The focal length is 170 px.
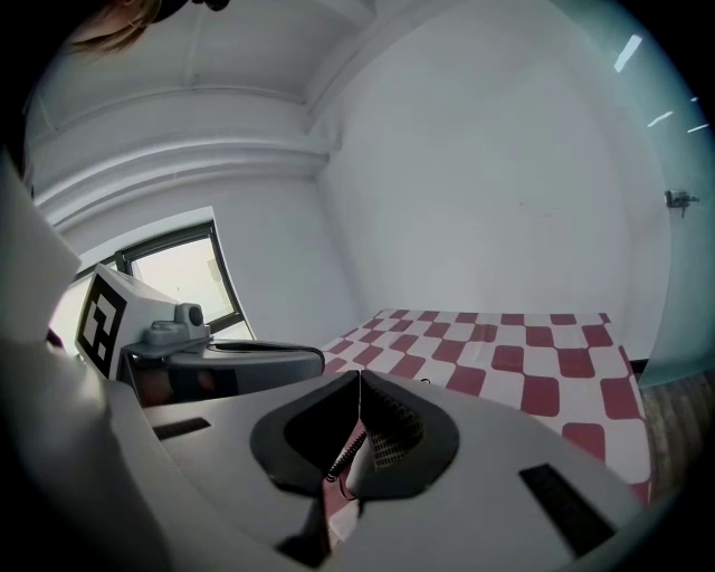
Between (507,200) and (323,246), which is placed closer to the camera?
(507,200)

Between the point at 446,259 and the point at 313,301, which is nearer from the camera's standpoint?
the point at 446,259

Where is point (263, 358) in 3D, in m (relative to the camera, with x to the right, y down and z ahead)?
(-0.061, 0.045, 0.093)

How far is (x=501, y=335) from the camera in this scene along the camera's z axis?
336 millimetres

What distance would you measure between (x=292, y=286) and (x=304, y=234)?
50.1 cm

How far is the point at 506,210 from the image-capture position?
0.670 meters

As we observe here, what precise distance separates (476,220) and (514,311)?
0.577m

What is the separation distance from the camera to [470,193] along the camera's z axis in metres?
0.765

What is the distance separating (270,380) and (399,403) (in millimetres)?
81

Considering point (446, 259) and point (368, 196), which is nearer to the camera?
point (446, 259)

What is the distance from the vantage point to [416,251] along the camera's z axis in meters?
1.133

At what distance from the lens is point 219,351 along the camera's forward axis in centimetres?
9.5

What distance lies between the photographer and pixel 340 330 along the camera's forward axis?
165.4 centimetres

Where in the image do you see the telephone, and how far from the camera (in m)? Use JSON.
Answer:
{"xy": [387, 441], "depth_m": 0.068}

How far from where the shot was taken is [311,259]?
1.511m

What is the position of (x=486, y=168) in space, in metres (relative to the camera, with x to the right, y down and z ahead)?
(0.666, -0.618, 0.654)

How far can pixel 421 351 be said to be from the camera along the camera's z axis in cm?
40.9

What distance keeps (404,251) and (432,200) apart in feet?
1.320
